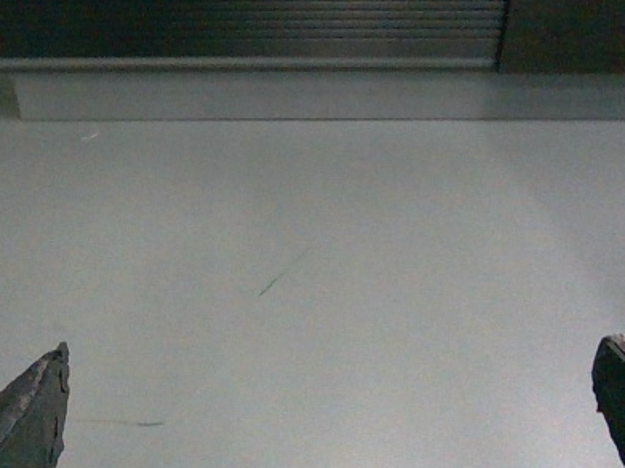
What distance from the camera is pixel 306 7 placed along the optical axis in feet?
4.92

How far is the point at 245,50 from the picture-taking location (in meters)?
1.54

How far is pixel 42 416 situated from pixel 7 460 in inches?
0.40

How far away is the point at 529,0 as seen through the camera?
1510mm

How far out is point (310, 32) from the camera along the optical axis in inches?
60.28

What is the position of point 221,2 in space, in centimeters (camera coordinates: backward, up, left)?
(-148.3, 54.5, 21.3)

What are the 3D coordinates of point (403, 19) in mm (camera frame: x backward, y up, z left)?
(-1528, 508, -214)

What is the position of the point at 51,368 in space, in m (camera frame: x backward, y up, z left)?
(-0.093, -0.020, 0.038)

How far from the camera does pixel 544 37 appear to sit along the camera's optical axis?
5.102 feet

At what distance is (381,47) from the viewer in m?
1.56

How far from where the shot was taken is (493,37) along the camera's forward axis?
1559mm

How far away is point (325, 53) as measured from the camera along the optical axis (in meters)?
1.56

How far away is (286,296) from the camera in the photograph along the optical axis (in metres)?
1.08
